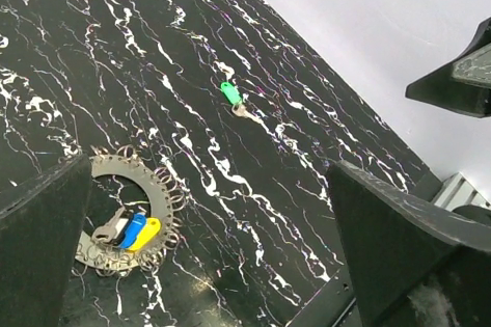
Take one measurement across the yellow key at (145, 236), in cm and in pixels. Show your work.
True size ~ 4.3 cm
Edge pixels: (136, 250), (157, 219)
Apparent size = sqrt((157 - 136)**2 + (250 - 219)**2) = 37 px
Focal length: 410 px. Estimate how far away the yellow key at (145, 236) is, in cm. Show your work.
Distance from the camera = focal length * true size / apparent size = 410 * 4.3 / 37 = 47.6 cm
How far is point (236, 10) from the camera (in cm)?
83.4
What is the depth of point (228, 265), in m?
0.47
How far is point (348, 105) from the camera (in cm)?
78.4
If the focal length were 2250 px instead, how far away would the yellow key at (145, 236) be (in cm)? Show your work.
Distance from the camera = focal length * true size / apparent size = 2250 * 4.3 / 37 = 261.5 cm
